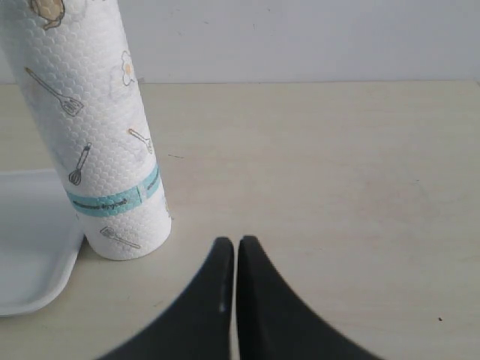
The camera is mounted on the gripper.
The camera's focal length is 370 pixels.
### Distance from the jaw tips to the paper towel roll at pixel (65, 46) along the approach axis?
14 centimeters.

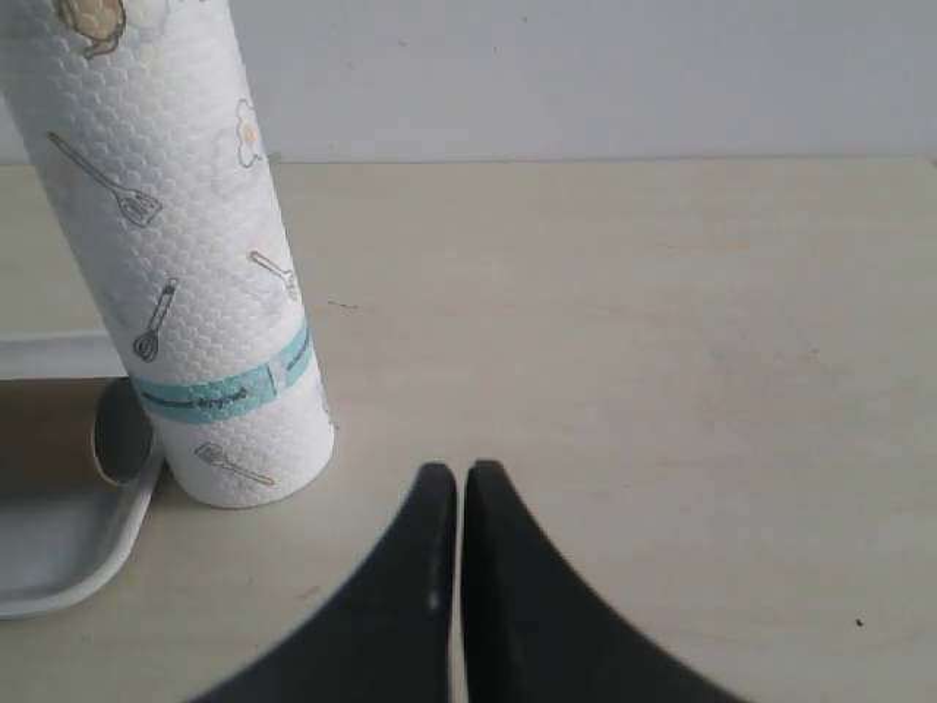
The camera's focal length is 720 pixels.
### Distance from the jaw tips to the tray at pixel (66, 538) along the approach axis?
18 centimeters.

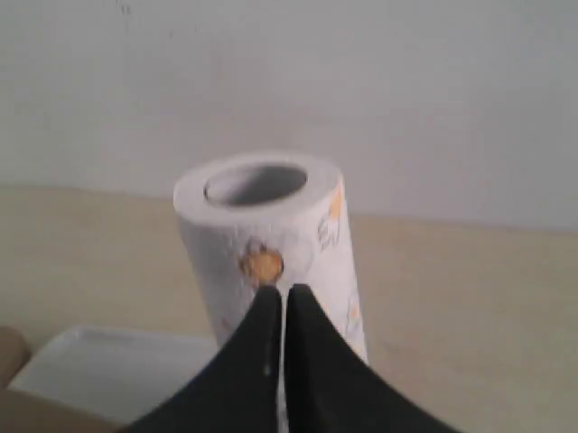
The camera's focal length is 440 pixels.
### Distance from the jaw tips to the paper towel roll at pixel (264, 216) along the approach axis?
6 centimeters.

